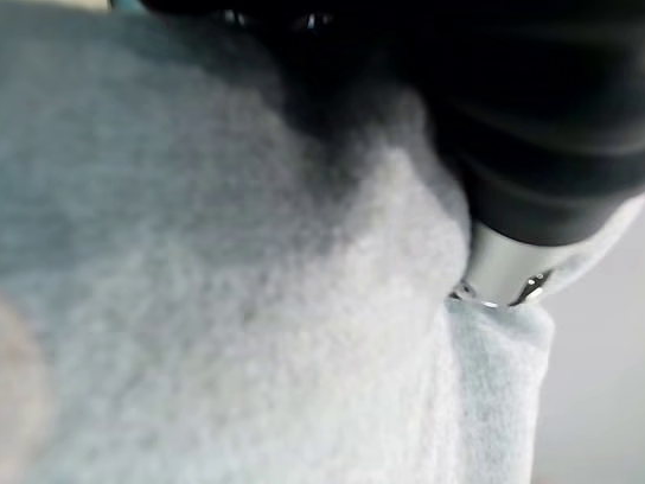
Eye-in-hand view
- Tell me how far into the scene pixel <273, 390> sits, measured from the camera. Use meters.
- Pixel <273, 390> sits about 0.06 m away.
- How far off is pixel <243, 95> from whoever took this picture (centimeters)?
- 7 cm.
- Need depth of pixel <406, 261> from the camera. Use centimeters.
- Roughly 8 cm from the viewpoint.
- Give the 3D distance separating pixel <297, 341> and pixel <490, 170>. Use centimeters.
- roughly 5 cm
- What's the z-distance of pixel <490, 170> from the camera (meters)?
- About 0.07 m from the camera.
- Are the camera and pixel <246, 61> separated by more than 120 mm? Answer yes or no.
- no
